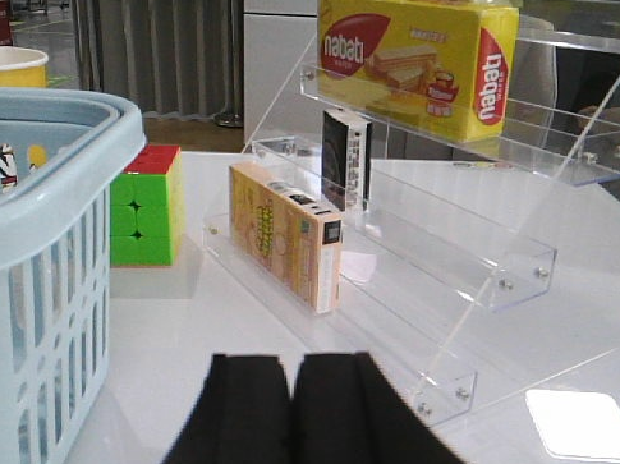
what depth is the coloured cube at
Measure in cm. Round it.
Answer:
56 centimetres
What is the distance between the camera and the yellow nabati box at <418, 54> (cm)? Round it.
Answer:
47 centimetres
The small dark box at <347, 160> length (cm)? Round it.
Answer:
8 centimetres
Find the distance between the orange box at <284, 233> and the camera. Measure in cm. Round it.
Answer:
52 centimetres
